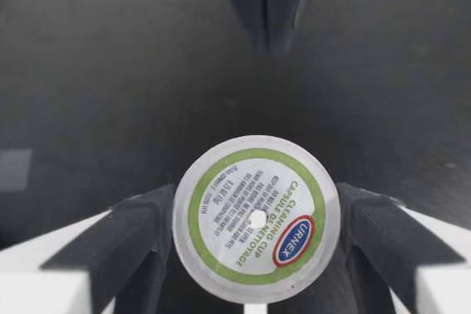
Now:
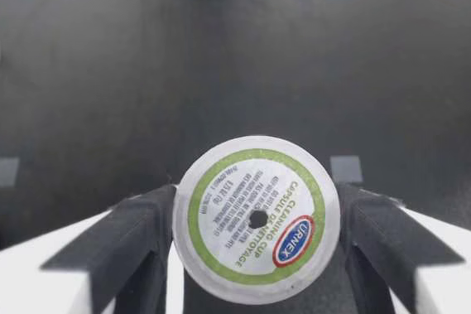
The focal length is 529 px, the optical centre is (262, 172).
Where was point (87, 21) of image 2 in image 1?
out of view
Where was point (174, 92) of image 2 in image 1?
[244, 47]
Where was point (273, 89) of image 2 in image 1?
[387, 42]
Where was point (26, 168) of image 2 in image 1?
[42, 164]
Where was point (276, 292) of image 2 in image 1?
moved
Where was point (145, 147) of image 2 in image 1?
[206, 133]
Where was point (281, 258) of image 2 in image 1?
moved
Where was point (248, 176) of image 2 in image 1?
moved
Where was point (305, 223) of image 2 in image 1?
moved
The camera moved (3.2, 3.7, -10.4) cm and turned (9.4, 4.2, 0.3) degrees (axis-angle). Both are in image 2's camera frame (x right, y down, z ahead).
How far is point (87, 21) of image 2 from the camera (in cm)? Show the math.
Same point in image 1: out of view, so can't triangulate
Depth ≈ 37.7 cm
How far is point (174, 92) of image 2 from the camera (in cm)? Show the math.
Same point in image 1: (244, 47)
Lens distortion: small
With the camera's turn undone = (244, 47) rotated by (-9.4, -4.2, -0.3) degrees = (205, 136)
Disparity in y = 136 - 92 = 44 px
Pixels from centre = 136 - 172 = -36 px
Depth = (focal length * move down - pixels from centre * move ahead) / disparity = (529 * 3.7 - (-36) * (-10.4)) / 44 = (1957.3 - 374.4) / 44 = 1582.9 / 44 = 36.0 cm
